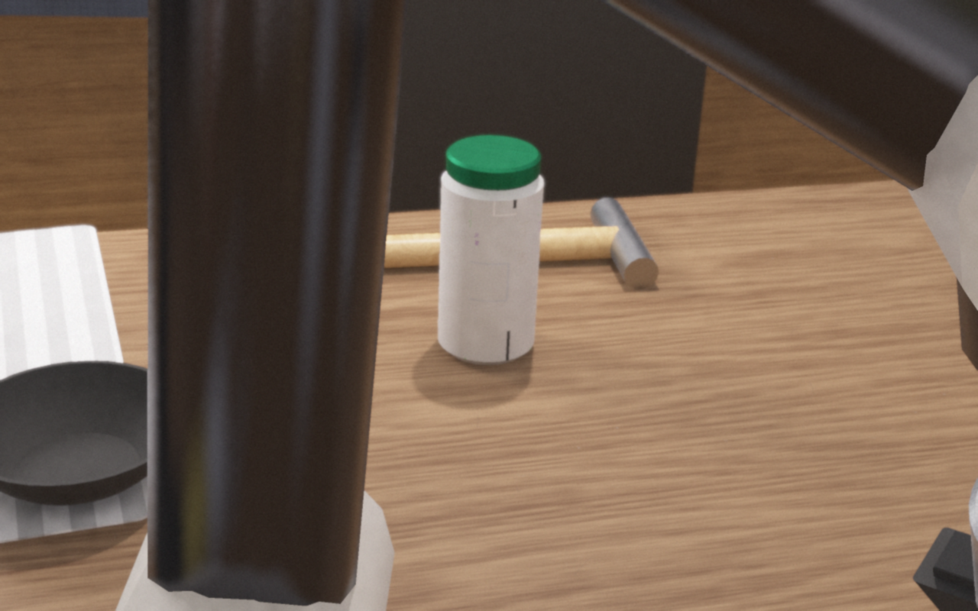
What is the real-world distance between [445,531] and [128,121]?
2.441m

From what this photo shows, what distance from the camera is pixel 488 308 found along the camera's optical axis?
937mm

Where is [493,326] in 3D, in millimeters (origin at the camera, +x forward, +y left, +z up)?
(944, -3, -14)

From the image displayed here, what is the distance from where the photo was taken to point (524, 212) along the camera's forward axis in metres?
0.913

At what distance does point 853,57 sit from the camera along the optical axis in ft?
1.152

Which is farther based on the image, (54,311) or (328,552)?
(54,311)

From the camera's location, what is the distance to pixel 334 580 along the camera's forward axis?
49.6cm

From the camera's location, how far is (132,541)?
2.569ft

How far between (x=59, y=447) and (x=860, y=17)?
63.1 centimetres

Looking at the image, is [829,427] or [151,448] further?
[829,427]

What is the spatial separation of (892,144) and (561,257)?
73.4 centimetres

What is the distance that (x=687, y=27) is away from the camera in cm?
36.7

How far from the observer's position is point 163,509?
47.7 cm

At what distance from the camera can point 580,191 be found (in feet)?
7.431

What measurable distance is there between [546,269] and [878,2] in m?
0.755

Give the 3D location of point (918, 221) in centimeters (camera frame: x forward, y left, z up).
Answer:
(120.1, -36.1, 7.1)

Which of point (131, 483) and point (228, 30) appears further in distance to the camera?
point (131, 483)
